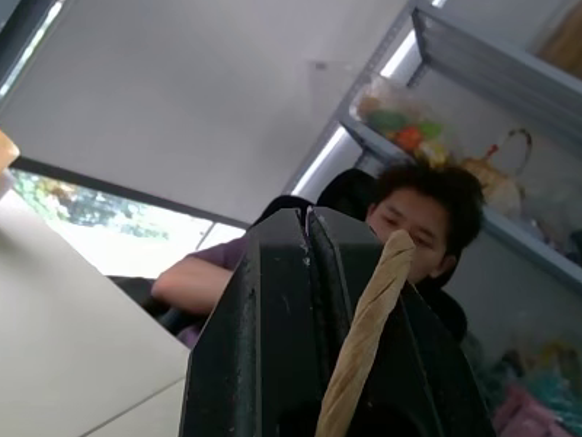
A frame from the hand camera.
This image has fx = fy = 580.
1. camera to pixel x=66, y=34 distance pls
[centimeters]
96 cm
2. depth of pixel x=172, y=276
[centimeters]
103 cm
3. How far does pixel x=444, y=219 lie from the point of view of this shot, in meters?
1.08 m
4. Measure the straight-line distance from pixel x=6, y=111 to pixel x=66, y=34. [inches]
7 in
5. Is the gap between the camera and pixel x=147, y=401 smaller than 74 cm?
yes
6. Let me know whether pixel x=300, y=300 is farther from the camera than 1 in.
yes
